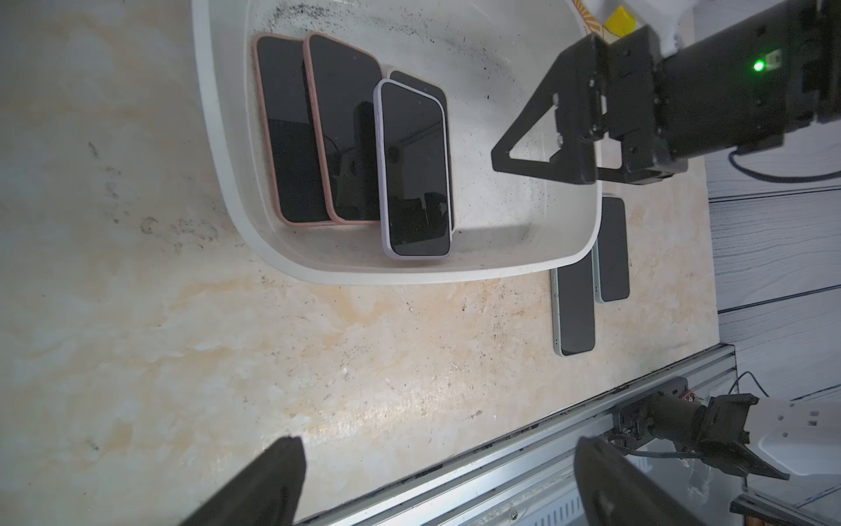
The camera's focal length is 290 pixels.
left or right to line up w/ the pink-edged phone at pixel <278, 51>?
Left.
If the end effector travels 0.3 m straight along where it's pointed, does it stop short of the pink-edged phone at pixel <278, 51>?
No.
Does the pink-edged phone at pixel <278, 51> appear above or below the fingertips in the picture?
Above.
